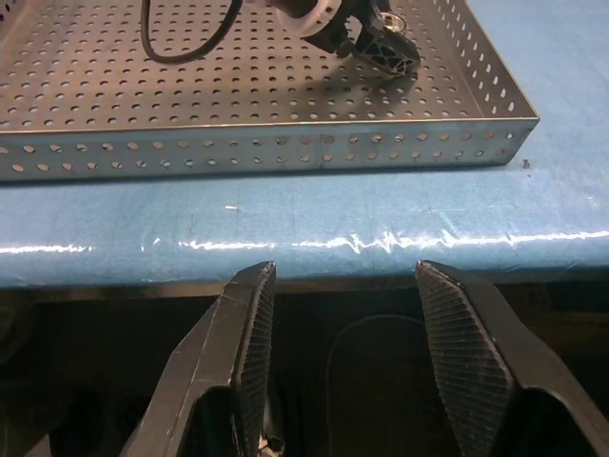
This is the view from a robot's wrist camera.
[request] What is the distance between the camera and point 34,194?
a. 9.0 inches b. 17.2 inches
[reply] a
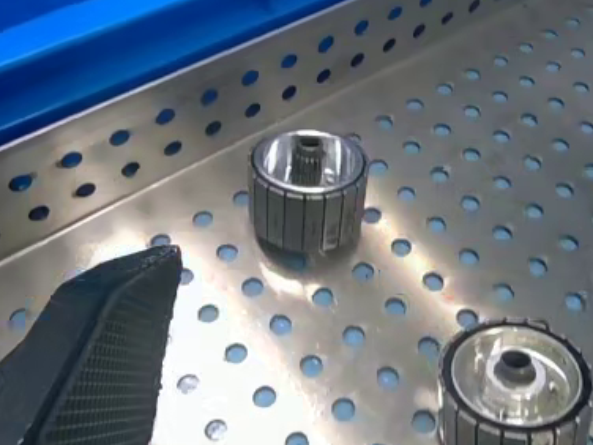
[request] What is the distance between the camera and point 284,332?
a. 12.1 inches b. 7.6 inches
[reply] b
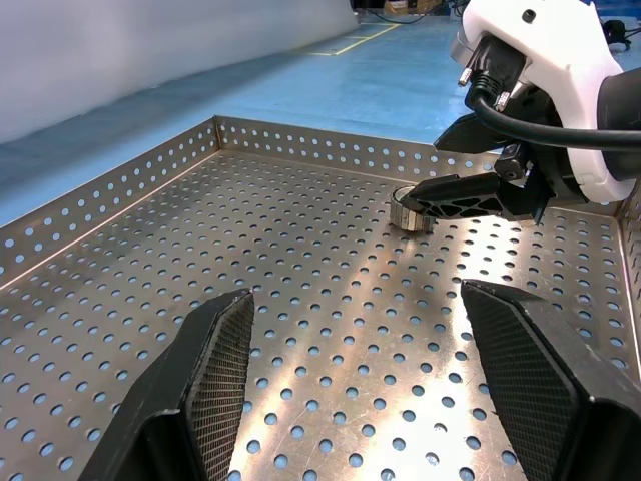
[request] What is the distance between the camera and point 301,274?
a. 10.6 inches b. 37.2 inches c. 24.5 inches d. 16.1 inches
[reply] a
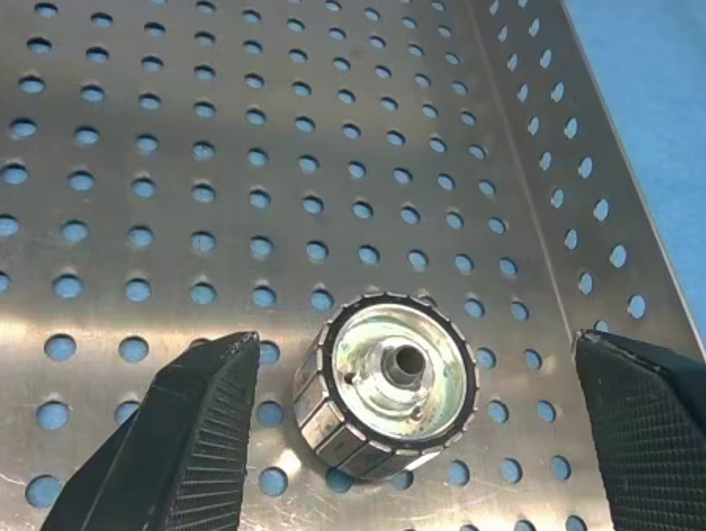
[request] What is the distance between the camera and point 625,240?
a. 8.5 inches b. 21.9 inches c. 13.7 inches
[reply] a
